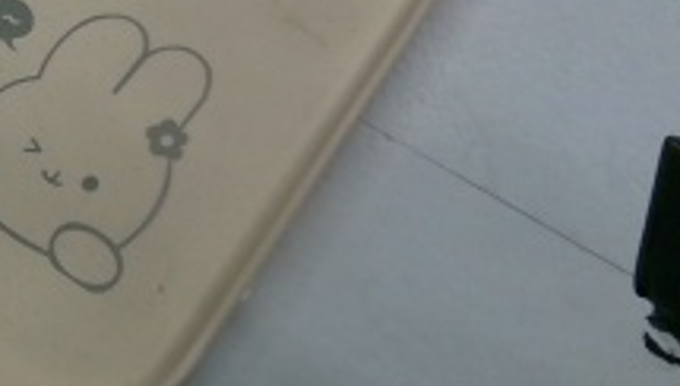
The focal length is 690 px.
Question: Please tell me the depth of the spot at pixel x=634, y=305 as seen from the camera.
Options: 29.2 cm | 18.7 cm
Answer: 18.7 cm

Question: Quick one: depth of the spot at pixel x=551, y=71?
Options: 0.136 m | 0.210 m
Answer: 0.210 m

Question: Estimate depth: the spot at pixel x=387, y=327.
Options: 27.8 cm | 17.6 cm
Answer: 17.6 cm

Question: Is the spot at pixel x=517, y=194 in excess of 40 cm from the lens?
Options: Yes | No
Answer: No

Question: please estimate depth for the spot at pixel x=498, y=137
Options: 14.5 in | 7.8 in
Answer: 7.8 in

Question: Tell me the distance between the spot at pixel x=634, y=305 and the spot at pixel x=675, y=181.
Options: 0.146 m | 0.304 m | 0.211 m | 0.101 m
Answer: 0.101 m

